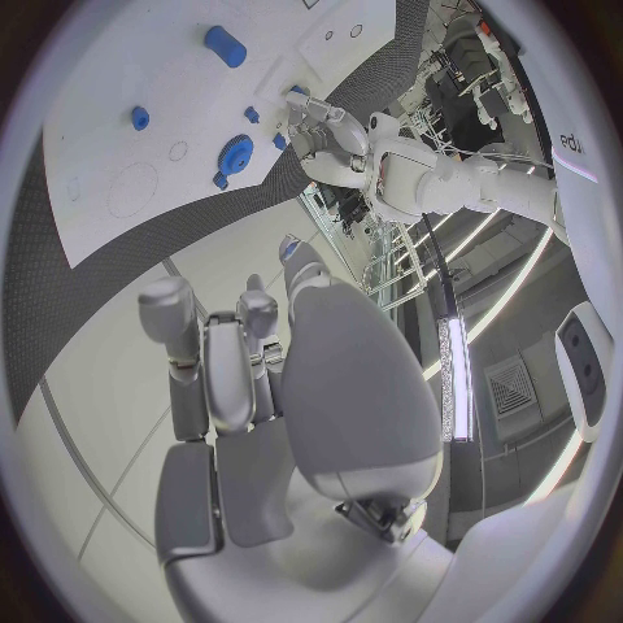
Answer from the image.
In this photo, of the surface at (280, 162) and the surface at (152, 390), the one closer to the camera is the surface at (280, 162).
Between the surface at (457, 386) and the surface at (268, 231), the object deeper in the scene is the surface at (268, 231).
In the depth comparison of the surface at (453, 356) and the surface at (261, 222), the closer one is the surface at (453, 356).
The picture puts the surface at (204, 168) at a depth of 200 millimeters.
